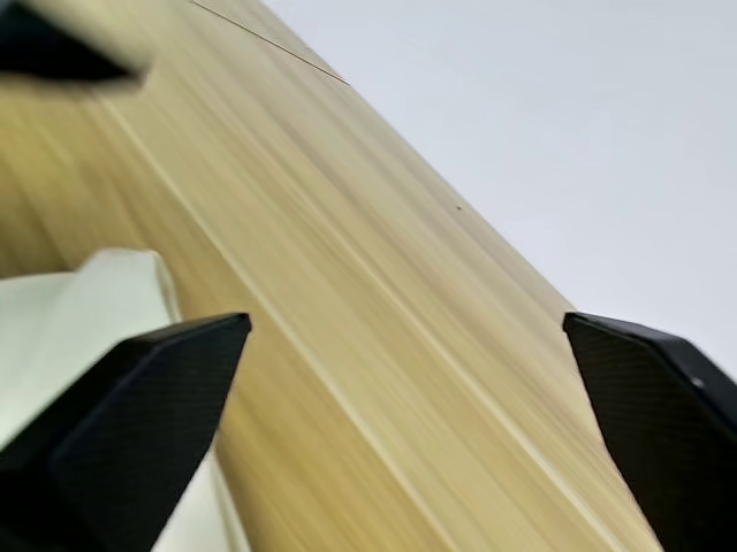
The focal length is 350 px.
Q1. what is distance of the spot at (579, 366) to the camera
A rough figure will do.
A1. 9 cm from the camera.

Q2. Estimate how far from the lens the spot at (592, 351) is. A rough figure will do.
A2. About 8 cm from the camera.

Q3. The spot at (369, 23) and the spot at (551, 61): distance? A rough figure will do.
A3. I'd say 28 cm.

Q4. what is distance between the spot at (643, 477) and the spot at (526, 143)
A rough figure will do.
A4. About 54 cm apart.

